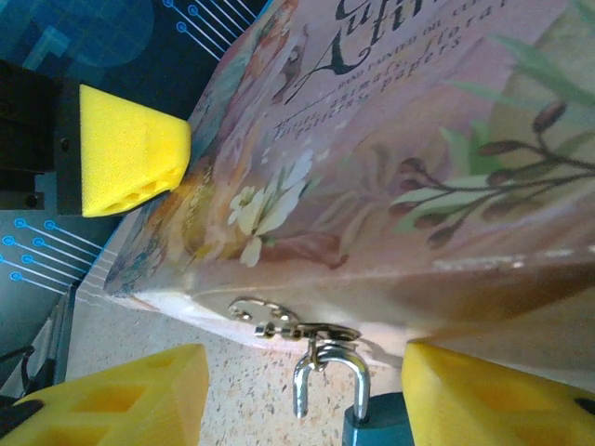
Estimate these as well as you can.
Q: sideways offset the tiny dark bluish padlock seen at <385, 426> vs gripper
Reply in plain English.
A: 2.4 cm to the right, approximately.
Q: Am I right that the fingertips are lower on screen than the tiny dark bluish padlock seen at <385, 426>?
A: No.
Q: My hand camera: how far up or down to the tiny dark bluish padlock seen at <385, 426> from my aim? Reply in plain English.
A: 2.9 cm down in the tool frame.
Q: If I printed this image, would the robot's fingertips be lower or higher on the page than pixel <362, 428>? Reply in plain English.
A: In the image, the robot's fingertips appear higher than pixel <362, 428>.
